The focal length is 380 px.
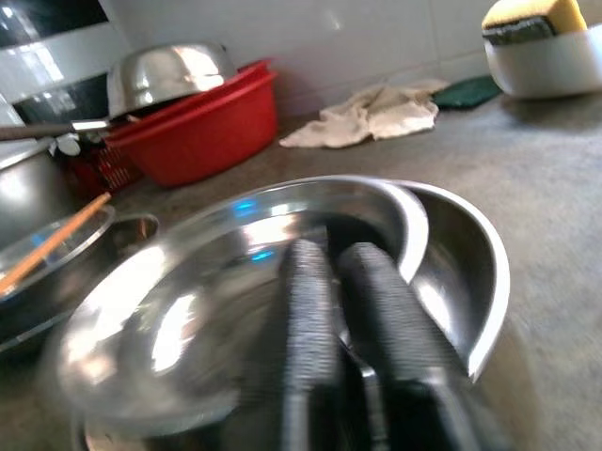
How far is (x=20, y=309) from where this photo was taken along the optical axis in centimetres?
24.2

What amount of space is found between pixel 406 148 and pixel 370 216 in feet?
0.654

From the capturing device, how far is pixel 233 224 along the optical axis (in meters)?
0.220

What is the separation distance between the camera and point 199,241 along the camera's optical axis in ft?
0.717

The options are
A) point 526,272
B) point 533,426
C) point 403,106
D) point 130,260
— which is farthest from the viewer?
point 403,106

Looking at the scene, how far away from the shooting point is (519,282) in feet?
0.542

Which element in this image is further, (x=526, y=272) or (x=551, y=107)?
(x=551, y=107)

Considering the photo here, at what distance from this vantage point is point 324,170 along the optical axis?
388mm

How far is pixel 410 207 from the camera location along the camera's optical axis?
155 millimetres

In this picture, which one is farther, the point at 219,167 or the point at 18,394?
the point at 219,167

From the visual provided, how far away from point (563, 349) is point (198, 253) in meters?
0.175

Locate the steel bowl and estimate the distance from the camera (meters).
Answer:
(216, 301), 0.204 meters

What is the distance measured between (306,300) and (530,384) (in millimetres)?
102

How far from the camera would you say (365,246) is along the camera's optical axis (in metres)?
0.094

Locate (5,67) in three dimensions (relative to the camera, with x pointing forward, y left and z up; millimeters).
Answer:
(740, 582, 297)

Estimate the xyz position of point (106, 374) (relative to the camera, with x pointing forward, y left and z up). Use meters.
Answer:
(0.146, 0.076, -0.060)

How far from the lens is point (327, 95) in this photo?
0.617m
